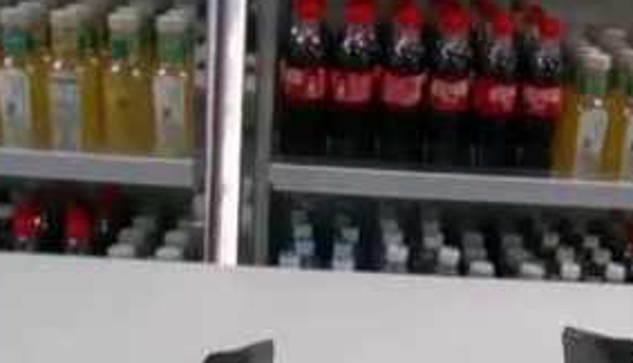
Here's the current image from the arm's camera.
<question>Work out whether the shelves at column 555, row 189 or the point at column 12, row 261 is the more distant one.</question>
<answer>The shelves at column 555, row 189</answer>
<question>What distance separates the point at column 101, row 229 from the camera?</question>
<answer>About 119.0 cm</answer>
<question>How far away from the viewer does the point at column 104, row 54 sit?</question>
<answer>About 110.2 cm</answer>
